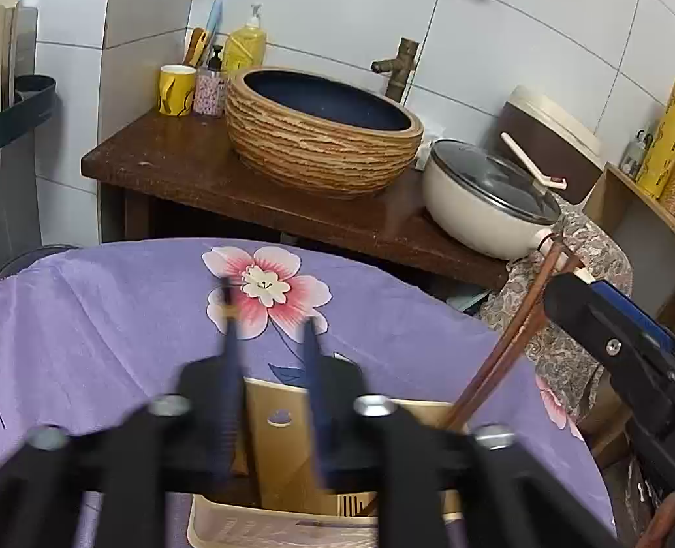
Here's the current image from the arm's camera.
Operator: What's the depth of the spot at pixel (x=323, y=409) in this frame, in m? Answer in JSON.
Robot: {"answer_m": 0.082}
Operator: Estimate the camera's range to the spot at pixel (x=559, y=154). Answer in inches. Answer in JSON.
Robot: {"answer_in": 30.4}
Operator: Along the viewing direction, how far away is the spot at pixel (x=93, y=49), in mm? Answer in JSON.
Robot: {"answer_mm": 506}
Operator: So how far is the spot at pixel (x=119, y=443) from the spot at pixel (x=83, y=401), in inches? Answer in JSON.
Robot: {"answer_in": 11.2}
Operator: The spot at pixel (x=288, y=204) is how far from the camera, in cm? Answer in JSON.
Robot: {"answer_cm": 64.2}
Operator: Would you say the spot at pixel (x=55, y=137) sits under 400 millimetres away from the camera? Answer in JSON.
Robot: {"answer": false}
